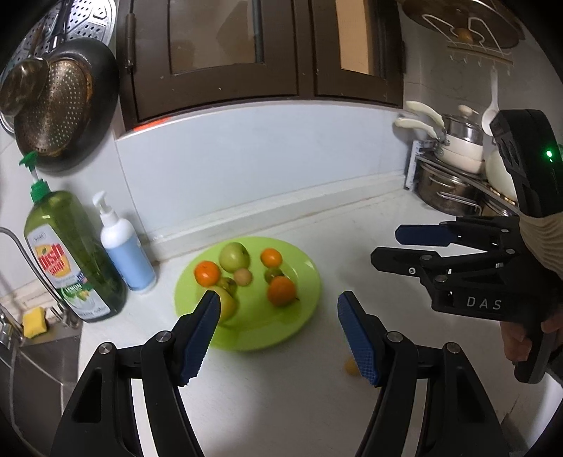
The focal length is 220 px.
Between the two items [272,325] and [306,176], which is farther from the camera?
[306,176]

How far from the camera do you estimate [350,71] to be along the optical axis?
40.1 cm

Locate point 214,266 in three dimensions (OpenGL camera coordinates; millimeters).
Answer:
(-98, -43, -317)

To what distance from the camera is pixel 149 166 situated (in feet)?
0.979

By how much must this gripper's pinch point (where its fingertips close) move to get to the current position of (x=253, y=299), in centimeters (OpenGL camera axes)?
(-3.7, -5.3, -17.4)

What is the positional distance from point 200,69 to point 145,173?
0.728 ft

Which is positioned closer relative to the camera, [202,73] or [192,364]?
[192,364]

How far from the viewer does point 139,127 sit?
0.283 m

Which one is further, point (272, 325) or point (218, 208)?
point (218, 208)

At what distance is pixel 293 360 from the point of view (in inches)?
9.02

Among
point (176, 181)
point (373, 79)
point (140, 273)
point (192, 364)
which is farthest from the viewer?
point (373, 79)

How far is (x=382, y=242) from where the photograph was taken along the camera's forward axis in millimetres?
397

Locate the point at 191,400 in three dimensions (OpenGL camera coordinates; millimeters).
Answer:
(-101, -188, -185)

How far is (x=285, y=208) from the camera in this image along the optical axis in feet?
1.481

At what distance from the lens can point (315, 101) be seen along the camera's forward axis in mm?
396

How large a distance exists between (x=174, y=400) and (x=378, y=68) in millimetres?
739

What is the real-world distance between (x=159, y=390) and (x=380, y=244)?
42.3cm

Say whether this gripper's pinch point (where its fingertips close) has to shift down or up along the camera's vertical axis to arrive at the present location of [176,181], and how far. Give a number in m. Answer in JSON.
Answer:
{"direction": "up", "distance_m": 0.133}

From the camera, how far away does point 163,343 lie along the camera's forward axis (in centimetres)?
6.8

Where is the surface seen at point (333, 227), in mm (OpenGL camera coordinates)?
(117, 23, -447)

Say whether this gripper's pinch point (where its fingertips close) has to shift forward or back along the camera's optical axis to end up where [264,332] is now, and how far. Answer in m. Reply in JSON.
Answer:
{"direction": "forward", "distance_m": 0.120}

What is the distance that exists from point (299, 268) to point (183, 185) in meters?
0.246

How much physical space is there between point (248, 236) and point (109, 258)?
0.275 meters

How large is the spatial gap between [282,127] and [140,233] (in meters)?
0.334

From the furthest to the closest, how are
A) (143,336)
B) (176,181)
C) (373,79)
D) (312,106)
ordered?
1. (373,79)
2. (312,106)
3. (176,181)
4. (143,336)

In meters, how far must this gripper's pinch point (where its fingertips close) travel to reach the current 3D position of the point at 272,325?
0.150

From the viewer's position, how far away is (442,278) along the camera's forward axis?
0.084 m
